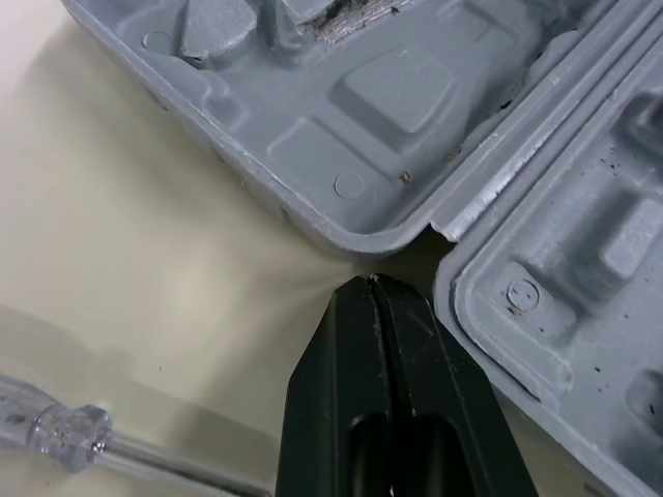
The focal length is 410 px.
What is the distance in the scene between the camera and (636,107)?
0.334ft

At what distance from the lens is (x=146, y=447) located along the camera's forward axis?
0.079m

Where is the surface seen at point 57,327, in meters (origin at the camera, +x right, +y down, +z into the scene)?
(-0.060, 0.017, 0.088)

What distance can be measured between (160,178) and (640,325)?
0.383 ft

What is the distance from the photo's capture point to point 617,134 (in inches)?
4.01

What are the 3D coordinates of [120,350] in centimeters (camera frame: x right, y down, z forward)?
(-4.6, 2.2, 8.7)

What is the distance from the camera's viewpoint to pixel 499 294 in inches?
3.33

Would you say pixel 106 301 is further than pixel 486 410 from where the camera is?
Yes

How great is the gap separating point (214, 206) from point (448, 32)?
86 millimetres

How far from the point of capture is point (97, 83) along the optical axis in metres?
0.111

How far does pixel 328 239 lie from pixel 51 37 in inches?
4.17

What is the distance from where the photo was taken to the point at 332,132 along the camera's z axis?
106mm

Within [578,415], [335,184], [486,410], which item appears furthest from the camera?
[335,184]

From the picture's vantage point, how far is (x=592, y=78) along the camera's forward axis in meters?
0.100

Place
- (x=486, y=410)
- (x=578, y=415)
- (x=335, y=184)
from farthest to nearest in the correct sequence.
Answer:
(x=335, y=184), (x=578, y=415), (x=486, y=410)

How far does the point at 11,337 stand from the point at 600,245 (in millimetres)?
129

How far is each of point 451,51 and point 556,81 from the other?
33 mm

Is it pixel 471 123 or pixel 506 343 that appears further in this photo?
pixel 471 123

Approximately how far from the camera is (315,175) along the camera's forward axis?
101 millimetres

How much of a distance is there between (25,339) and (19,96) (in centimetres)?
6.8

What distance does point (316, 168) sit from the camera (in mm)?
102

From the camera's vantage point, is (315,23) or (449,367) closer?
(449,367)

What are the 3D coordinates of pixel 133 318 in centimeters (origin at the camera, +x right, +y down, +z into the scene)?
(-4.5, 1.5, 9.0)
